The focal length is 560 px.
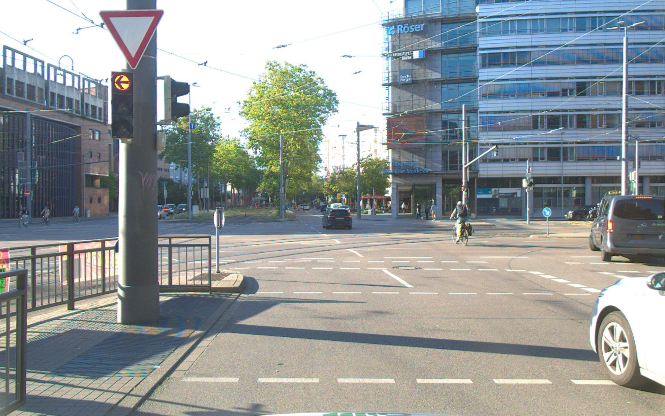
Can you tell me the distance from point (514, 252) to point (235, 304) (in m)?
12.2

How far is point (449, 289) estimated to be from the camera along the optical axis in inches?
413

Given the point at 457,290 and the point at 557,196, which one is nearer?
the point at 457,290

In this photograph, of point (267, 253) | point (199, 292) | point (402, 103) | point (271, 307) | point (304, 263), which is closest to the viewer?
point (271, 307)

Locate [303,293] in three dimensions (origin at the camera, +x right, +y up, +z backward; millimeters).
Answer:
(-614, -1501, -9874)

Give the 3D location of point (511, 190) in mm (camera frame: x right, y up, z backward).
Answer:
(19244, 1446, -62019)

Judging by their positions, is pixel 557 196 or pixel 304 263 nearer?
pixel 304 263

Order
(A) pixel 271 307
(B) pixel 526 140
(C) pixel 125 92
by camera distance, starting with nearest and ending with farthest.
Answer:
(C) pixel 125 92 → (A) pixel 271 307 → (B) pixel 526 140

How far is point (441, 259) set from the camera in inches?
643

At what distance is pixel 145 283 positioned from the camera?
7340 mm

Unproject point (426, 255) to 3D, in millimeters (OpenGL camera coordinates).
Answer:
(2759, -1513, -17405)

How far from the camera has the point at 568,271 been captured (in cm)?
1355

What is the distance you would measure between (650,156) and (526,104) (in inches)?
543

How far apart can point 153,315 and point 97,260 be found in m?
2.19

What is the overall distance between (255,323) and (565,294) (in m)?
5.86

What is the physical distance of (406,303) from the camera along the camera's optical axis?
29.1ft

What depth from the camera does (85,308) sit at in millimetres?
8563

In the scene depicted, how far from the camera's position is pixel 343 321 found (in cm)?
753

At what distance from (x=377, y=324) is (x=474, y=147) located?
2315 inches

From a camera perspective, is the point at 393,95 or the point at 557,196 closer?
the point at 557,196

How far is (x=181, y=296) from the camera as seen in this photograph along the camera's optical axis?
9.53 metres

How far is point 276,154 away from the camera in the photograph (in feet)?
222

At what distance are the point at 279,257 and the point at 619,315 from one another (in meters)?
13.2
